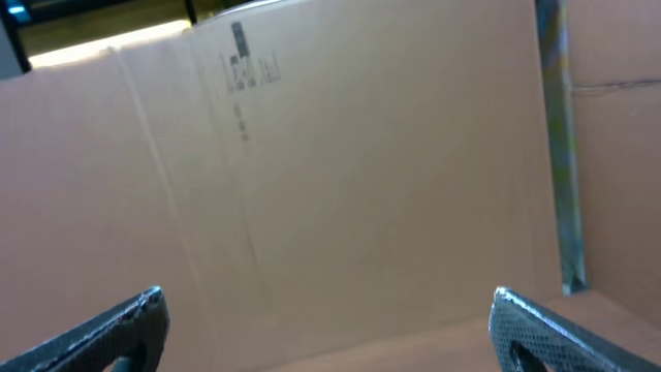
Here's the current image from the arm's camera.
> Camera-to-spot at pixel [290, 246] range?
Estimated at 72.9cm.
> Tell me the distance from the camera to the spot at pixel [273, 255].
Looks like 73.3cm.
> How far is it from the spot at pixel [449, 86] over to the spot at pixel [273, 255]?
It comes to 50.9cm.
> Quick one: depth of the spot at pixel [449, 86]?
Roughly 66.5cm from the viewpoint.
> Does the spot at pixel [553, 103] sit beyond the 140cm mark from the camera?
no
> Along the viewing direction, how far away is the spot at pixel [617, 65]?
Looks like 58.7cm.
